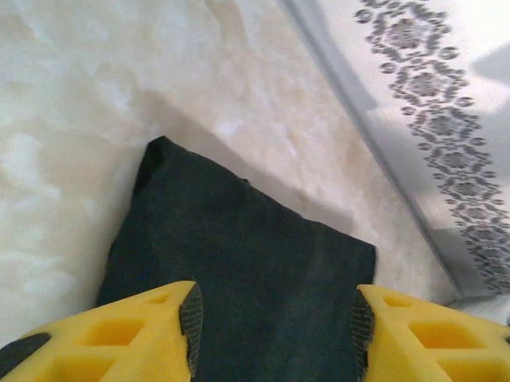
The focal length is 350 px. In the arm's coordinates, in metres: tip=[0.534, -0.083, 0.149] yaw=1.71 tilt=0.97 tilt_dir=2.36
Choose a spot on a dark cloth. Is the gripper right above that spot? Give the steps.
Dark cloth: at (254, 250)
Going straight down, the gripper lands at: (86, 250)
Offset right in the picture ≈ 0.098 m
Offset up in the picture ≈ -0.008 m
Picture right, in the arm's axes = (cos(yaw), sin(yaw)) = (cos(1.71), sin(1.71)) = (-0.139, 0.990)
Picture up, in the arm's axes = (-sin(yaw), cos(yaw)) = (-0.990, -0.139)
Move = offset right × picture right + offset up × picture up = 0.098 × (-0.139, 0.990) + (-0.008) × (-0.990, -0.139) = (-0.006, 0.098) m
Goal = tip + move = (0.534, -0.083) + (-0.006, 0.098) = (0.528, 0.015) m
Distance to move = √((-0.006)² + 0.098²) = 0.098 m
Lined up (within 0.02 m)? 0.098 ≥ 0.02, so no
